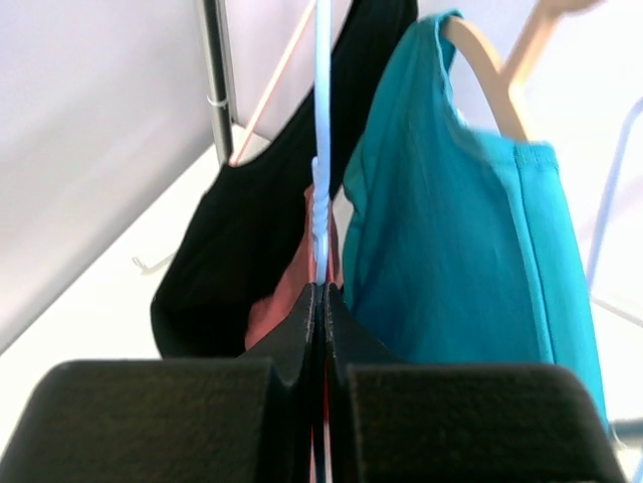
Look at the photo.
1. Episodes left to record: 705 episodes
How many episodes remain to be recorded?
There are 705 episodes left to record.
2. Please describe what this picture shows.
The picture shows black, teal and reddish fabric items hanging in front of a pale background, with a dark gripper at the bottom edge of the view.
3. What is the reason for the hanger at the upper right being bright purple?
It is light tan, not purple.
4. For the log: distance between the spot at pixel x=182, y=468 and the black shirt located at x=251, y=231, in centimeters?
Just about 26.5 cm.
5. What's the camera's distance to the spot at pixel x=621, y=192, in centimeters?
50.5 cm, roughly.
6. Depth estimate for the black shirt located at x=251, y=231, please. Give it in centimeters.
The depth is 29.0 cm.
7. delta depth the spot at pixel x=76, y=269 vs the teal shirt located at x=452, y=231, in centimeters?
The spot at pixel x=76, y=269 sits 38.3 cm further back.
